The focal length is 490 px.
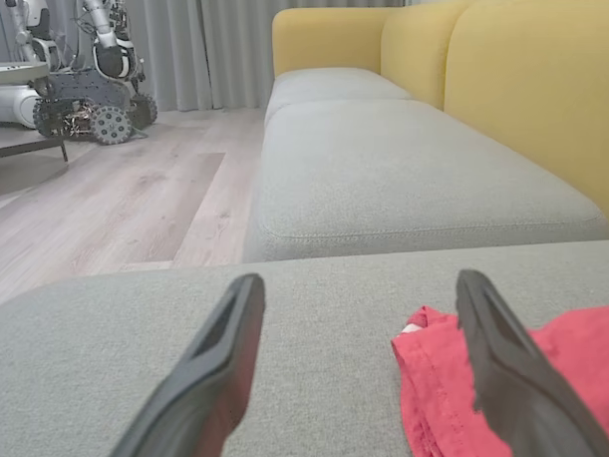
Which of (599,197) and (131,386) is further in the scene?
(599,197)

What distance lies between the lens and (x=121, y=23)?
2.763m

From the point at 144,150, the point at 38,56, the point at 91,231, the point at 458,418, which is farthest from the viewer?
the point at 38,56

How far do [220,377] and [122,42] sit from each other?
301.5cm

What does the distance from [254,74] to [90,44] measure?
1.174 m

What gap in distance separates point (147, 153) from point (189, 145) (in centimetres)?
23.8

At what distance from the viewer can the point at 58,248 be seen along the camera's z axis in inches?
59.14

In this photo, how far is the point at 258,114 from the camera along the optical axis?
3499 mm

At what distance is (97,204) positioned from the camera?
1865 millimetres

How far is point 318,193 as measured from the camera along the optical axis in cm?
76.6

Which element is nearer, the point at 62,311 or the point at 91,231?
the point at 62,311

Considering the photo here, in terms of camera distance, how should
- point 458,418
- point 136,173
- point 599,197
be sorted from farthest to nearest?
point 136,173 > point 599,197 > point 458,418

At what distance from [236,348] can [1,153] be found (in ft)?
8.451

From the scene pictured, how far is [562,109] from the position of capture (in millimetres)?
895

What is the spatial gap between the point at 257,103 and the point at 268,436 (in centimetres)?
360.9

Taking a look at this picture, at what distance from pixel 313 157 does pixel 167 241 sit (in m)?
0.726

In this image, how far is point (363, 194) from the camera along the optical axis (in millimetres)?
745

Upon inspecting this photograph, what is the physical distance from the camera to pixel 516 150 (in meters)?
1.085

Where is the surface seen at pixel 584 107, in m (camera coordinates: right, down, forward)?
(0.496, -0.217, 0.823)

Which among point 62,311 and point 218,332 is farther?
point 62,311

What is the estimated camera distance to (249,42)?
11.741ft

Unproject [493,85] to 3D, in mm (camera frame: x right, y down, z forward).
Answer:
(484, -367, 1216)

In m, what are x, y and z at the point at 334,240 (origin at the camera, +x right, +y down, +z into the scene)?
(0.042, 0.017, 0.672)
